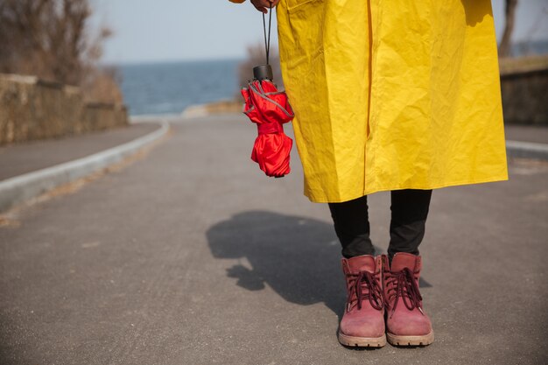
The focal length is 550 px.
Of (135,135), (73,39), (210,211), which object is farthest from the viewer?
(73,39)

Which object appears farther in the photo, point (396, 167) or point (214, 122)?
point (214, 122)

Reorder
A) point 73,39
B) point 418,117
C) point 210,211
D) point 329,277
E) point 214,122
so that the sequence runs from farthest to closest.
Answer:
point 214,122 > point 73,39 > point 210,211 > point 329,277 > point 418,117

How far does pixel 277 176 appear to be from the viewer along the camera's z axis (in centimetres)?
202

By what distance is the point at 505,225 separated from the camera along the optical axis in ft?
12.3

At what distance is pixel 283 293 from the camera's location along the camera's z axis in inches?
102

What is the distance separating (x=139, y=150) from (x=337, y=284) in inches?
331

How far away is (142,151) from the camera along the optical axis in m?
10.4

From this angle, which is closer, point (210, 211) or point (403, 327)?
point (403, 327)

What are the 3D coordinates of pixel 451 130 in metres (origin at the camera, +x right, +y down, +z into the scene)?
(0.66, -0.19, 2.03)

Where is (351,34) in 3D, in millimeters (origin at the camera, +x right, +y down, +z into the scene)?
(261, -498, 1839)

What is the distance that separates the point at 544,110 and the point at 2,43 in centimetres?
1497

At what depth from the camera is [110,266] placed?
10.1ft

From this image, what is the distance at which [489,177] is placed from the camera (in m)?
2.05

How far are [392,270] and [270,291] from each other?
0.71m

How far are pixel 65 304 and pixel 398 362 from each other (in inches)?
60.5

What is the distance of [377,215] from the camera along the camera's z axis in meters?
4.18

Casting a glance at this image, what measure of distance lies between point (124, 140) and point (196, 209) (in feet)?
25.8

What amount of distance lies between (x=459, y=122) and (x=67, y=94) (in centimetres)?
1284

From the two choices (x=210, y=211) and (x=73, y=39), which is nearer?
(x=210, y=211)

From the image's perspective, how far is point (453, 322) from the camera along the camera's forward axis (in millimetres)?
2176

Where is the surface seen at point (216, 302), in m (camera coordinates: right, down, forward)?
(-0.26, 0.55, 2.50)

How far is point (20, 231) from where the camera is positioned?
402cm
